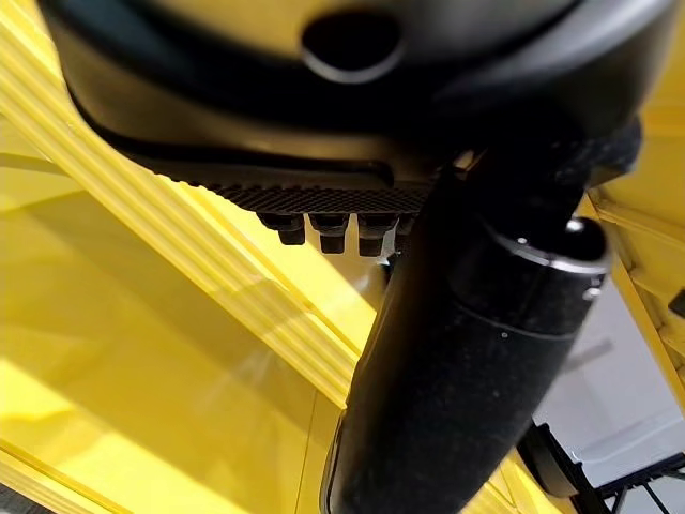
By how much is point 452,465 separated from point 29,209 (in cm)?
72.3

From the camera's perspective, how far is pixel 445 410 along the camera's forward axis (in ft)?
0.238

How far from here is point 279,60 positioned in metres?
0.046

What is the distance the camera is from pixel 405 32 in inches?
1.67

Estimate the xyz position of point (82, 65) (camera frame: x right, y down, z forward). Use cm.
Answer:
(-4.2, -3.2, 4.9)

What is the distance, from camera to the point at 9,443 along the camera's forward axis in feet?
1.161

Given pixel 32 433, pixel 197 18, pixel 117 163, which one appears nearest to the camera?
pixel 197 18

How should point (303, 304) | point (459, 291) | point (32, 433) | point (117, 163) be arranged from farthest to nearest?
point (32, 433), point (303, 304), point (117, 163), point (459, 291)

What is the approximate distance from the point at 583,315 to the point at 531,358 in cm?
1.3

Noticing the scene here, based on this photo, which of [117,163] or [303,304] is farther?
[303,304]

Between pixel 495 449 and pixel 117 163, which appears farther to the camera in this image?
pixel 117 163

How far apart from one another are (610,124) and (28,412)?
0.578 meters

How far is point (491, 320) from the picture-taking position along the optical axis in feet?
0.205

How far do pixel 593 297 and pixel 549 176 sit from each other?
25 mm

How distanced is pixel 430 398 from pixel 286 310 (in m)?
0.182

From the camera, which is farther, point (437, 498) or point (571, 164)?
point (437, 498)

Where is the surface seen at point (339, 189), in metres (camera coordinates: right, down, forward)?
(-0.004, -0.019, 0.071)

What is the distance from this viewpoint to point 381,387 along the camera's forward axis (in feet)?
0.257

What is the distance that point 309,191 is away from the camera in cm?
7.6

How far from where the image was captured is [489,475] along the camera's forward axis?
82 mm

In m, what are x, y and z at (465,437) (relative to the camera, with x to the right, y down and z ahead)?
(0.025, 0.038, 0.075)

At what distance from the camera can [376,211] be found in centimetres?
8.9

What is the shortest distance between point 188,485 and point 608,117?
0.617 metres
